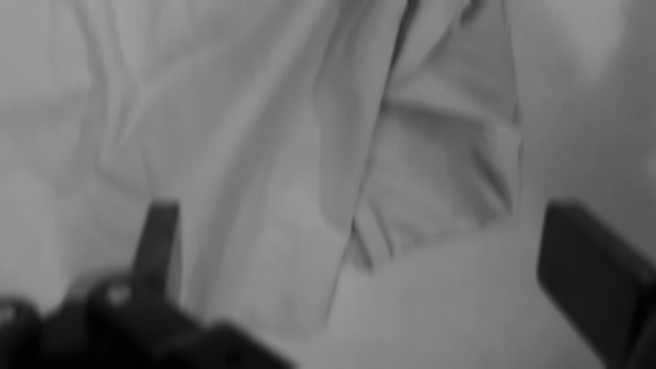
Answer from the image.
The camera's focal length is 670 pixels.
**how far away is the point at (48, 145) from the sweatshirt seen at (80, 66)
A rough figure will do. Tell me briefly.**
Roughly 5 centimetres.

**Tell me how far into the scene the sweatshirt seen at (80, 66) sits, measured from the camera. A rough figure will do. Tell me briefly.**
The depth is 34 centimetres.

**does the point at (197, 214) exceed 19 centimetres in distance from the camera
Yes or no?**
Yes.

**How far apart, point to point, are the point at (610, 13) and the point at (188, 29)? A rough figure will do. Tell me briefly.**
About 23 centimetres, straight-line.

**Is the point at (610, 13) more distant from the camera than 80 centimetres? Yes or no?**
No.

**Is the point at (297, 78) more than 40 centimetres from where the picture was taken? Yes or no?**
No.

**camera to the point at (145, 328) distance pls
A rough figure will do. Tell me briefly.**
Depth: 10 centimetres.

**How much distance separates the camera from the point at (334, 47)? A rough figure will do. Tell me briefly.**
34 centimetres or so.

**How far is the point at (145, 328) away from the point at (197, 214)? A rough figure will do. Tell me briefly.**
I get 23 centimetres.

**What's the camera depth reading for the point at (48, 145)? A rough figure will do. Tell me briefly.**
About 35 centimetres.

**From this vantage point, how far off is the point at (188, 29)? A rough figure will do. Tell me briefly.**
The camera is 33 centimetres from the point at (188, 29).

